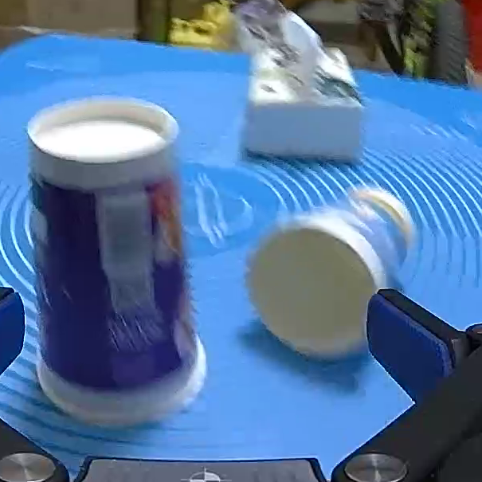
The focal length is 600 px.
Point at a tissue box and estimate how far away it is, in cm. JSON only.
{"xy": [303, 110], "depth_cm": 45.0}
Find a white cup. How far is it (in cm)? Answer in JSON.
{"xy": [319, 285], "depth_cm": 26.8}
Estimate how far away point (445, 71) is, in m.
0.782
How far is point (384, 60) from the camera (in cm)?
212.7
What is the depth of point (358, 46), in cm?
225.8
